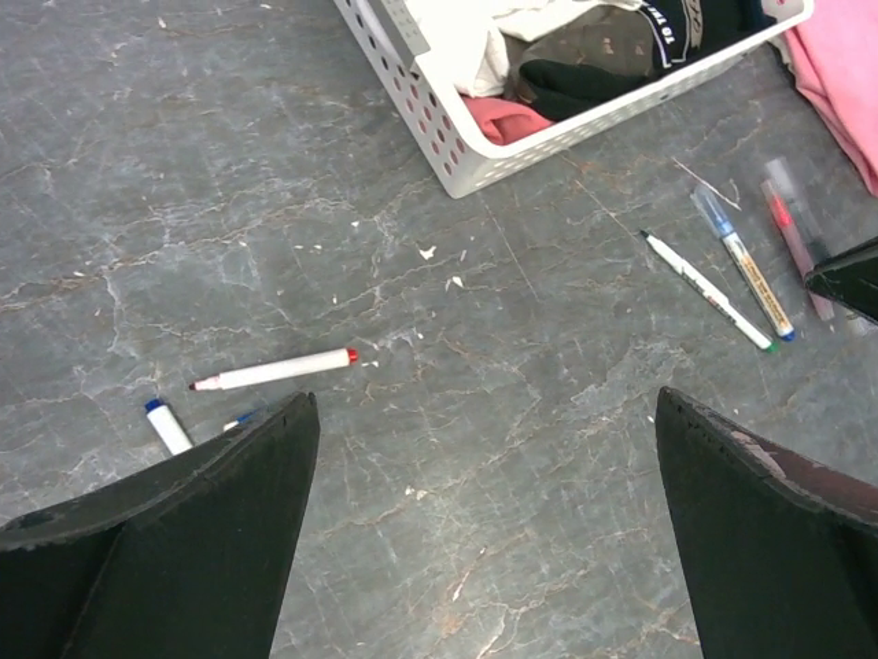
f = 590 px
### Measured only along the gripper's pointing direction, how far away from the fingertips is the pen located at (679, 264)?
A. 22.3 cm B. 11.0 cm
A

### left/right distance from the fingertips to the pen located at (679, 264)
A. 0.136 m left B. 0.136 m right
B

